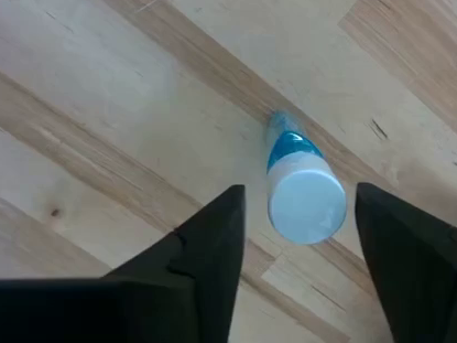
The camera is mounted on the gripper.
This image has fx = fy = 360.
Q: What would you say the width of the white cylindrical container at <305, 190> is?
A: 1.9 cm.
